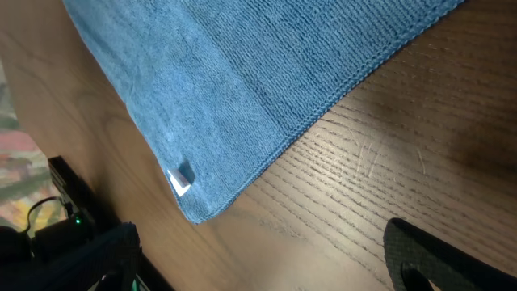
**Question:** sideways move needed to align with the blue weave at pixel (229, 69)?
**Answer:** Left 0.7 inches

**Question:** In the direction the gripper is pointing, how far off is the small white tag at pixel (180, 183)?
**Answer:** 5.1 inches

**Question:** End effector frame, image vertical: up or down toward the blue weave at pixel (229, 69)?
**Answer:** Up

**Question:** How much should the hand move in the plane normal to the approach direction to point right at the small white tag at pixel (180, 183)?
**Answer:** Left 2.7 inches and down 2.3 inches

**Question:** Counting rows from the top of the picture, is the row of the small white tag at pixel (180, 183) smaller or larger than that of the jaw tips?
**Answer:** Smaller

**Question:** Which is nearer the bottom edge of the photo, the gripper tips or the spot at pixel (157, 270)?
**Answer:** The spot at pixel (157, 270)

